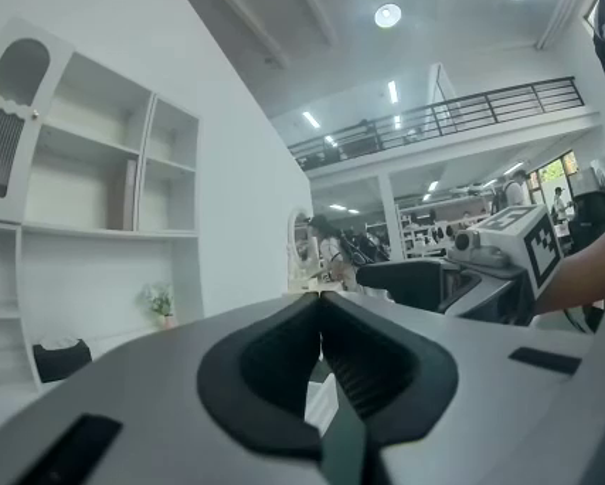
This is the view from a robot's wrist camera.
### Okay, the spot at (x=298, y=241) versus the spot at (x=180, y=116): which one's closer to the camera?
spot at (x=180, y=116)

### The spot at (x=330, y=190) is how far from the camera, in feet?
16.4

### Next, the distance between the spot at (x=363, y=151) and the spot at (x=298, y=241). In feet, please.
11.1

